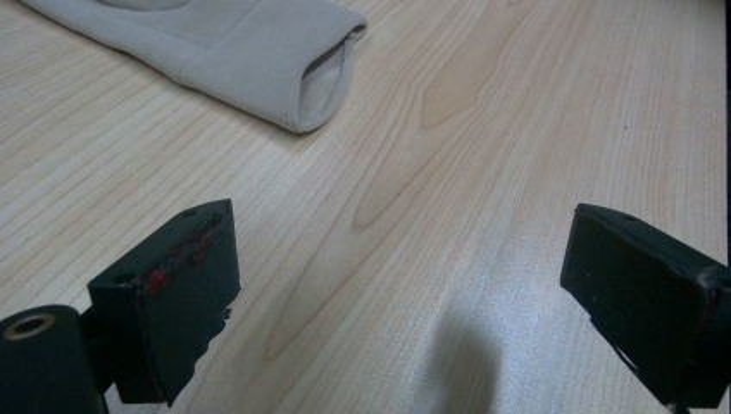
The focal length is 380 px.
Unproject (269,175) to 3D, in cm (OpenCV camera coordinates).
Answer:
(-3.6, -1.2, 14.0)

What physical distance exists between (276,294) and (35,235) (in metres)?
0.079

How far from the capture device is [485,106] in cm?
17.5

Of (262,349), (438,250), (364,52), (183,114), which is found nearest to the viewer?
(262,349)

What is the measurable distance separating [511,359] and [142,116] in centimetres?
16.0

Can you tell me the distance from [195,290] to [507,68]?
7.27 inches

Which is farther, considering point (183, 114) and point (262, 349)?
point (183, 114)

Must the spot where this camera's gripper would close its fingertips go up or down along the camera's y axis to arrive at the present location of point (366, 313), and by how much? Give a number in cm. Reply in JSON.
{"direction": "down", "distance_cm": 2.5}

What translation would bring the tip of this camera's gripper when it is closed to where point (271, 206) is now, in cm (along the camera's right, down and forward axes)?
(-4.3, -0.8, 1.9)

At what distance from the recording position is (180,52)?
0.535 feet

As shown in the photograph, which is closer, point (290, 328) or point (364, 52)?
point (290, 328)

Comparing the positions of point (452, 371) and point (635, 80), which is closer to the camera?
point (452, 371)

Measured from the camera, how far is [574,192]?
0.500 feet

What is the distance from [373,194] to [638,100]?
155 mm

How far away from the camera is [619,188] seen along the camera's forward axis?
0.157 m

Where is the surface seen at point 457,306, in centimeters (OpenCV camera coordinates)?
(3.0, 3.2, 12.0)

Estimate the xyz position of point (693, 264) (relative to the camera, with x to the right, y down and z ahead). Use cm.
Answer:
(5.5, 1.0, 6.2)

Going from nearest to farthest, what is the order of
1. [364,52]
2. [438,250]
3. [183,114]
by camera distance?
[438,250] < [183,114] < [364,52]

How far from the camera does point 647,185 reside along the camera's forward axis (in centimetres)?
15.9

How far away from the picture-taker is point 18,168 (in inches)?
5.09

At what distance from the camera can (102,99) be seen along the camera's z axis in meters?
0.151

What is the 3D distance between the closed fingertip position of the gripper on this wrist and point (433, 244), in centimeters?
2.4

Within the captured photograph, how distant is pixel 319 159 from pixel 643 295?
110mm

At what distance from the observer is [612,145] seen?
17.1cm

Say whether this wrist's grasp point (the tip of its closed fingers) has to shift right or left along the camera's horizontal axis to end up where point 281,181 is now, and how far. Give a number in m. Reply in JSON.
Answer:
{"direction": "left", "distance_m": 0.041}

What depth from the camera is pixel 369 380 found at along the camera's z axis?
105 millimetres

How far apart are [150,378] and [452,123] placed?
144 millimetres
